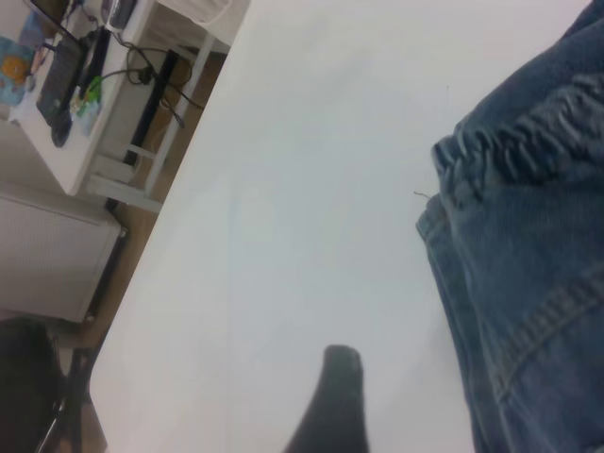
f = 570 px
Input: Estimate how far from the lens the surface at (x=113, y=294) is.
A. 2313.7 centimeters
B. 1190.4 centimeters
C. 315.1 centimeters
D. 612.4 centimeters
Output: C. 315.1 centimeters
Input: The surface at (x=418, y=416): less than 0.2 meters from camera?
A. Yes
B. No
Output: B. No
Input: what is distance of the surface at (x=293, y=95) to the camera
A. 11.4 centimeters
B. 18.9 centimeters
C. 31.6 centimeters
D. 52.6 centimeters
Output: D. 52.6 centimeters
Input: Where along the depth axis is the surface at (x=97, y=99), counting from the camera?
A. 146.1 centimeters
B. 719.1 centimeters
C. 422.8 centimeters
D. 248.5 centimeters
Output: A. 146.1 centimeters
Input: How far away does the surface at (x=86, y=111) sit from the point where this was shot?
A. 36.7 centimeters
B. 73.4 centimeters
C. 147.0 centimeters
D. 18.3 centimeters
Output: C. 147.0 centimeters
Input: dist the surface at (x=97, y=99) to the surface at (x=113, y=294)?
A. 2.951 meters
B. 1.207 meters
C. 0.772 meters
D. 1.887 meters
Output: D. 1.887 meters
